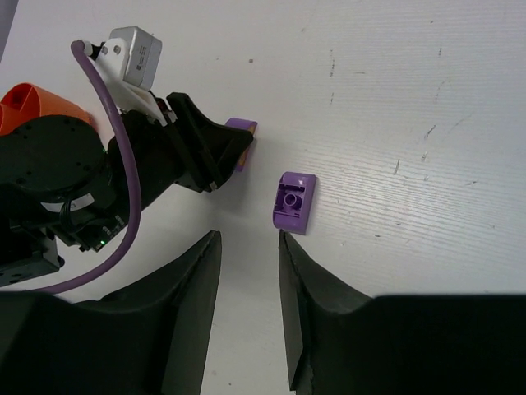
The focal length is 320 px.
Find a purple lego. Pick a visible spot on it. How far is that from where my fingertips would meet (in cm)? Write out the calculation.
Where the fingertips would meet: at (249, 238), depth ≈ 14.9 cm
Purple lego: at (294, 195), depth ≈ 32.7 cm
Ahead = object depth - fingertip depth = 32.7 - 14.9 = 17.8 cm
Right of the fingertips ≈ 3.8 cm
Down from the fingertips ≈ -2.4 cm
Distance = √(ahead² + right² + down²) = √(17.8² + 3.8² + (-2.4)²) = 18.4 cm
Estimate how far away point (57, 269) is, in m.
0.264
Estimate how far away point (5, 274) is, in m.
0.241
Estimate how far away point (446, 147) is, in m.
0.290
